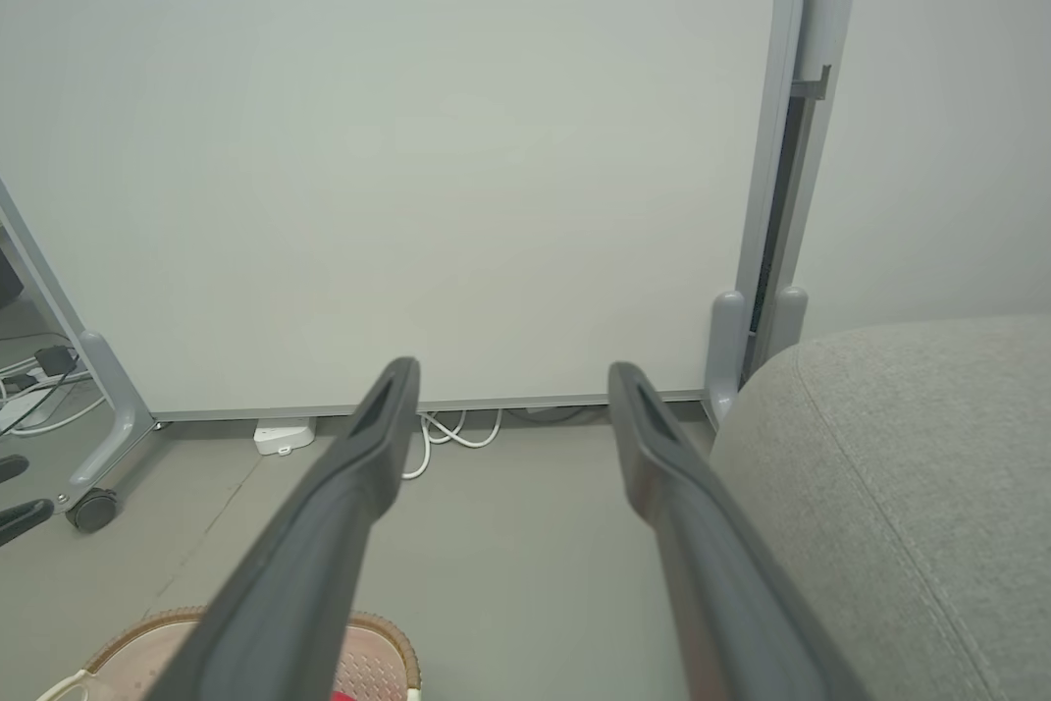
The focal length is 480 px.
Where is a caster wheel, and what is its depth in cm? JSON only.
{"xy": [95, 509], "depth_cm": 70.1}
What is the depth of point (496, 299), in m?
0.662
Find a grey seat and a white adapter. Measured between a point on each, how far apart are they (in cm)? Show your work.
Grey seat: pixel (933, 445), depth ≈ 24.3 cm
White adapter: pixel (283, 435), depth ≈ 81.3 cm
Gap across the image ≈ 62.6 cm
Depth gap = 81.3 − 24.3 = 57.0 cm
Straight-line distance = √(gap across the image² + depth gap²) = √(62.6² + 57.0²) = 84.7 cm
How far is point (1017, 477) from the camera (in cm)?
21.2
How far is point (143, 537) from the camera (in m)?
0.689
